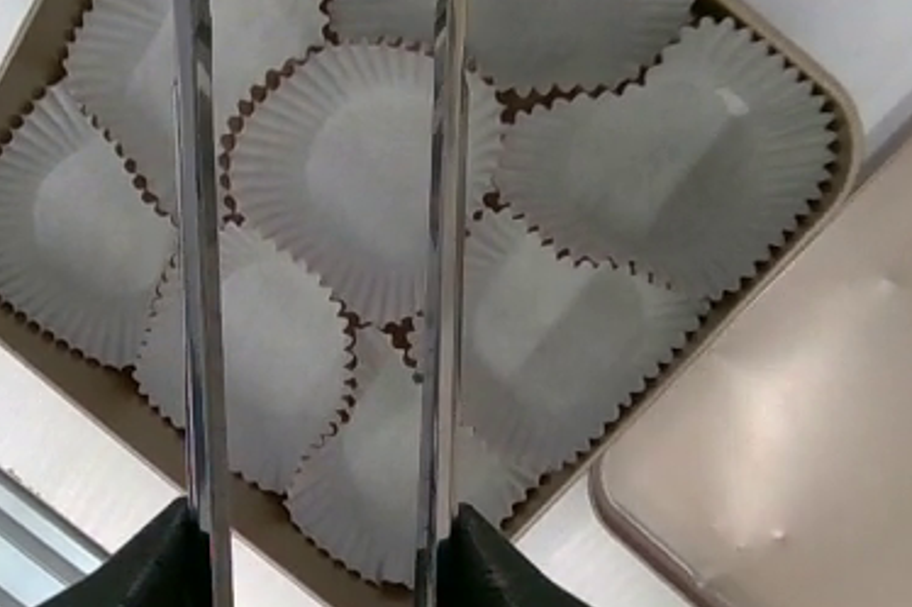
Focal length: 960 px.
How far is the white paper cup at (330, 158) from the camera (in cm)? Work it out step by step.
True size: about 6.4 cm
Endpoints: (327, 285), (333, 46)
Size in pixels = sqrt((333 - 327)^2 + (285 - 46)^2) = 239 px
Depth = focal length * true size / size in pixels = 960 * 6.4 / 239 = 25.7 cm
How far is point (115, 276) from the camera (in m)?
0.307
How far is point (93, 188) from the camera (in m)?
0.301
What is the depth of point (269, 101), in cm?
25.9
